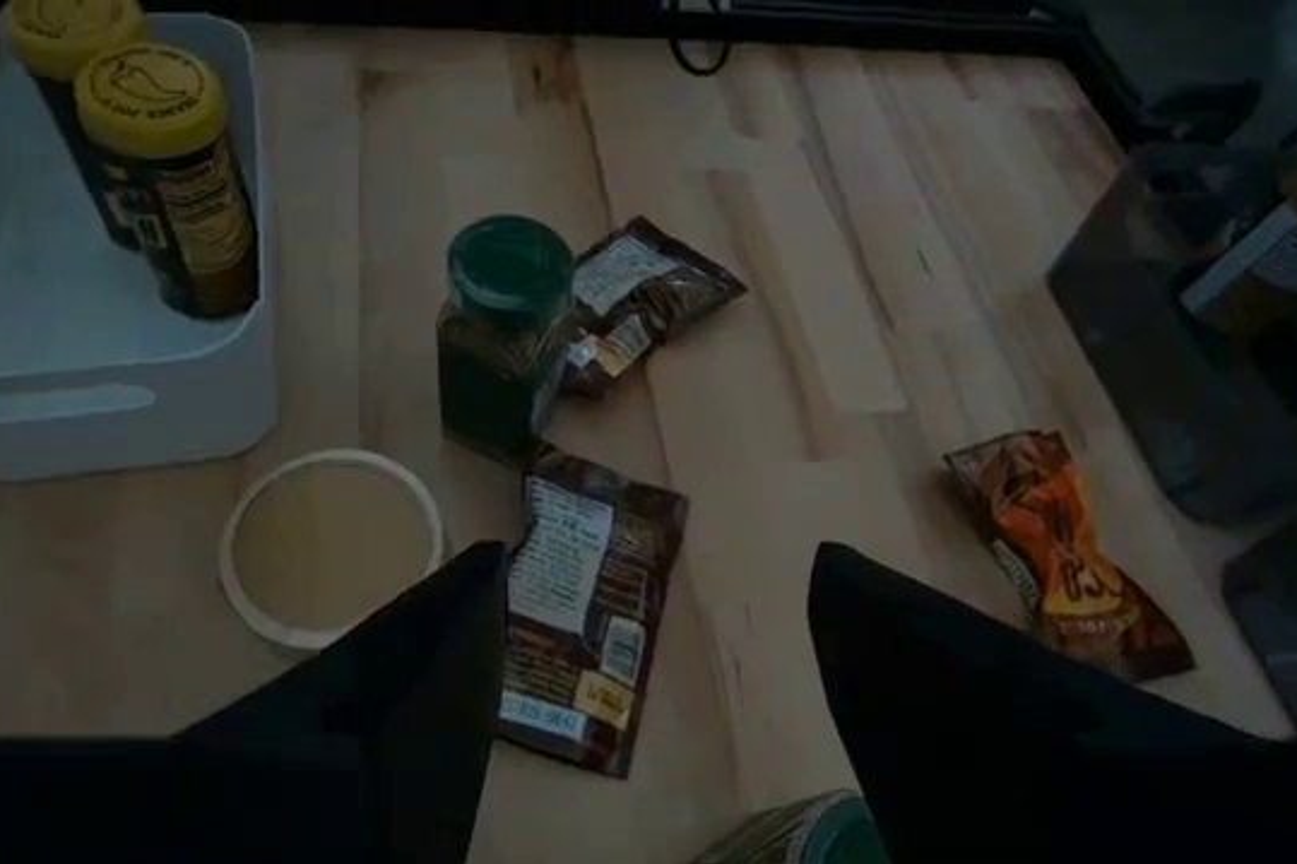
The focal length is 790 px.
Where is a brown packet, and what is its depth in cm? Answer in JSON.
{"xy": [593, 561], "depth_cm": 32.2}
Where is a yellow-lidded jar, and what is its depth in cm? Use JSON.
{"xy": [147, 87], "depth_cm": 28.2}
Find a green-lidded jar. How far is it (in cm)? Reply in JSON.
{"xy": [501, 328], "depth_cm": 27.6}
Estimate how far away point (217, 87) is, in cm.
29.3
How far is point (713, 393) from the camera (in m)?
0.392
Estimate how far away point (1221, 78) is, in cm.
54.5
